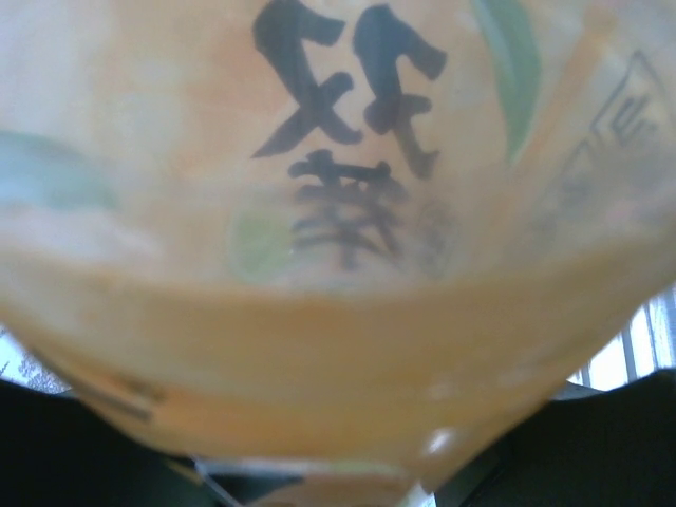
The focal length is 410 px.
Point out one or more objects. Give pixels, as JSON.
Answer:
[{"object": "amber bottle", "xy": [338, 264]}]

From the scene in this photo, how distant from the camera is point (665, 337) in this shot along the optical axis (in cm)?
28.0
